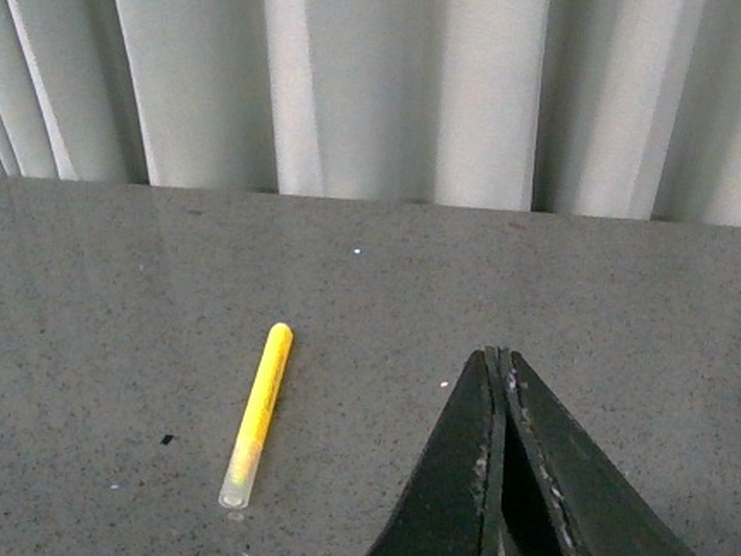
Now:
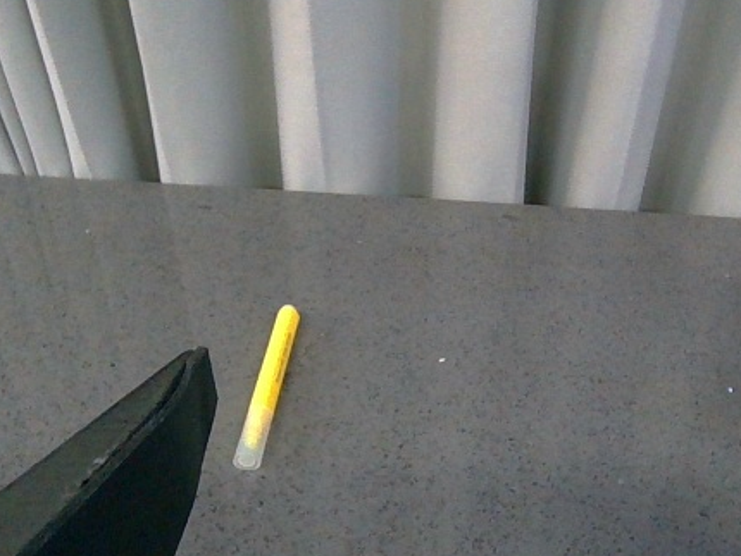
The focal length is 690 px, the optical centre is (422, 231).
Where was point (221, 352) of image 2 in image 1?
[209, 373]
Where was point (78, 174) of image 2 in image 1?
[63, 175]
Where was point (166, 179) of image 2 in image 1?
[155, 182]
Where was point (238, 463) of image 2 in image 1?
[224, 502]
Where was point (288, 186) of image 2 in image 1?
[284, 190]
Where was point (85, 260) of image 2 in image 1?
[67, 270]
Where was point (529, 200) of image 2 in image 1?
[537, 207]
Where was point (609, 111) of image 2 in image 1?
[622, 115]
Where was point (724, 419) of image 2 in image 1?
out of view
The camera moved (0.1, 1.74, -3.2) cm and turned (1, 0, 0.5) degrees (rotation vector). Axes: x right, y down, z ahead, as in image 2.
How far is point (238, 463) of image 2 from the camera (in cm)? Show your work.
In image 1: (224, 502)
Lens distortion: small
With the camera's turn undone = (224, 502) rotated by (-1, 0, -0.5) degrees = (225, 518)
Shift in y = 518 − 463 = 55 px
Pixels from centre = 518 − 231 = 287 px
Depth = (focal length × move down − pixels from centre × move ahead) / shift = (690 × 1.74 − 287 × (-3.2)) / 55 = (1200.6 − (-918.4)) / 55 = 2119 / 55 = 38.5 cm
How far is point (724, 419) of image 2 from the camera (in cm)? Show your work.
In image 1: out of view, so can't triangulate
Depth by eye ≈ 43.7 cm
